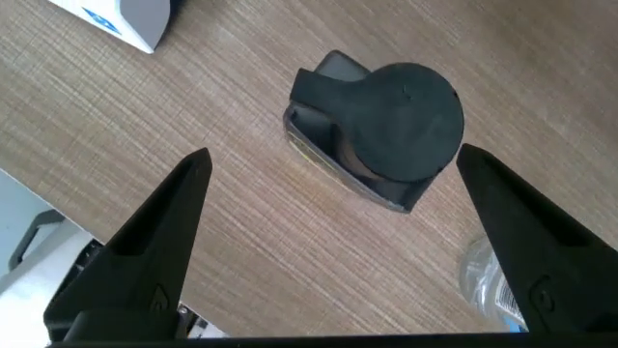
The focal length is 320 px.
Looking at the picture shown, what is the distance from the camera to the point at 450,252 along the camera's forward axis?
0.23 m

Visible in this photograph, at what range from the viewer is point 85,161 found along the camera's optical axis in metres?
0.21

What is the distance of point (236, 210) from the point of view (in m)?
0.21

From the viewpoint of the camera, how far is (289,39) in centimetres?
21.6

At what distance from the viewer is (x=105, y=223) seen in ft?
0.69

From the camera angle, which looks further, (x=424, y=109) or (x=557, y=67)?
(x=557, y=67)

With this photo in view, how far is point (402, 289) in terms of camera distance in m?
0.22

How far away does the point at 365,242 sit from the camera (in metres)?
0.22

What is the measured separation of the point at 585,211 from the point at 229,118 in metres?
0.27

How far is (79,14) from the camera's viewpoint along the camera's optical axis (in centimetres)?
19.5

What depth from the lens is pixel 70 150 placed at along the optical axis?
0.682 feet

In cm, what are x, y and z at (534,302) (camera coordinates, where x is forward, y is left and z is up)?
(8.4, -6.1, -3.5)

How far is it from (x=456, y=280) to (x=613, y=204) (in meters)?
0.13

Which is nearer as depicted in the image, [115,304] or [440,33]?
[115,304]

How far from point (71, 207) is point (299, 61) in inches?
7.14

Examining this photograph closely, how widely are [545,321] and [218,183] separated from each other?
7.23 inches

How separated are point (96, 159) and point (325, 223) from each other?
0.16 metres

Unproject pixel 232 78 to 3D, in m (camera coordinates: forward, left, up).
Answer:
(0.213, 0.051, 0.063)

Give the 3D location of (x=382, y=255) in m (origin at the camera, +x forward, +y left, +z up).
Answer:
(0.223, -0.053, -0.059)

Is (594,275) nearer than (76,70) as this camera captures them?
Yes
